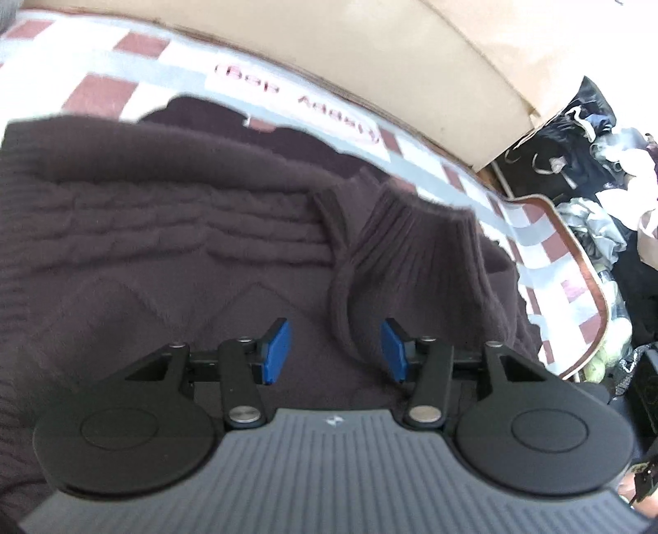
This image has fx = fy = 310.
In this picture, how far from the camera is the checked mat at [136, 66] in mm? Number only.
231
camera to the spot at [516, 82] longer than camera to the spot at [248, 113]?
Yes.
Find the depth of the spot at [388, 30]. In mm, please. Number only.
385
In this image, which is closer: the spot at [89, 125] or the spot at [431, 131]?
spot at [89, 125]
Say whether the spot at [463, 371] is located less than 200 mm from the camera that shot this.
Yes.
